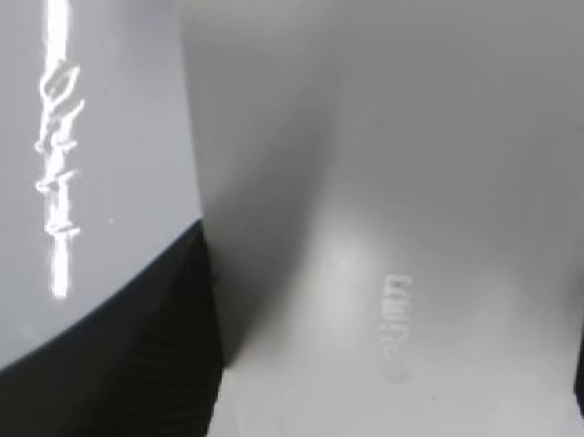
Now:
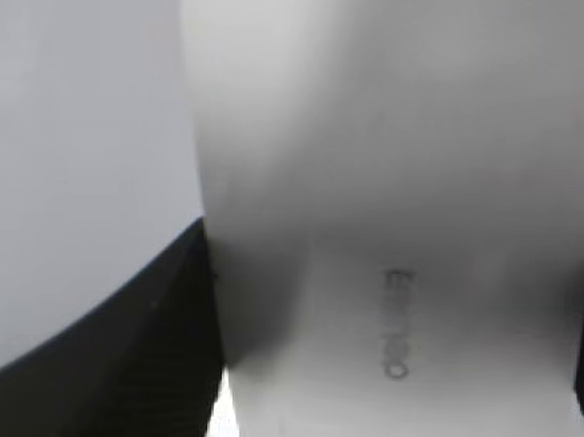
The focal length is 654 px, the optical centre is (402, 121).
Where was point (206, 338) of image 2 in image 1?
on the gripper
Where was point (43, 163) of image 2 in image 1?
out of view
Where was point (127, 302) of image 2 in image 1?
on the gripper
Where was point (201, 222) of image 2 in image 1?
on the gripper
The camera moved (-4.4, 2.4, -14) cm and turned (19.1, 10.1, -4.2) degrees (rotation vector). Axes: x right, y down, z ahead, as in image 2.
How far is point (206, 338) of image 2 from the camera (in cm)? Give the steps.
In image 1: it moves with the camera, so can't triangulate
Depth by eye: about 10.1 cm
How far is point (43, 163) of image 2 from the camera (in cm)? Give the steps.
In image 1: out of view, so can't triangulate
Depth by eye: about 26.7 cm
